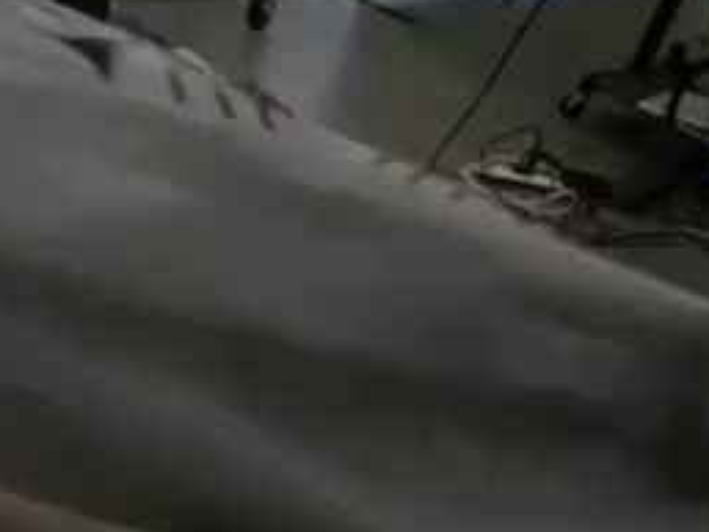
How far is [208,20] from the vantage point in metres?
2.675

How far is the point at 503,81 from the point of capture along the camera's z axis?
2863 mm

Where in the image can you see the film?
(158, 329)

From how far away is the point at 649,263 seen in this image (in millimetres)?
2228

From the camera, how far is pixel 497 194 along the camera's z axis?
2289 mm

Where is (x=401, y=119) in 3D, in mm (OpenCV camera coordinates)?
(113, -387, 2474)

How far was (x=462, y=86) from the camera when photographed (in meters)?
2.772

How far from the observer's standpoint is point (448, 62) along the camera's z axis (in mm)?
2903

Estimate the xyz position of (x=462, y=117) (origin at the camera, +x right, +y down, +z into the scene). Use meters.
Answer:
(0.284, -0.408, 2.590)

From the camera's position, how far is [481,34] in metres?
3.162

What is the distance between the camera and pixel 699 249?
2354 millimetres
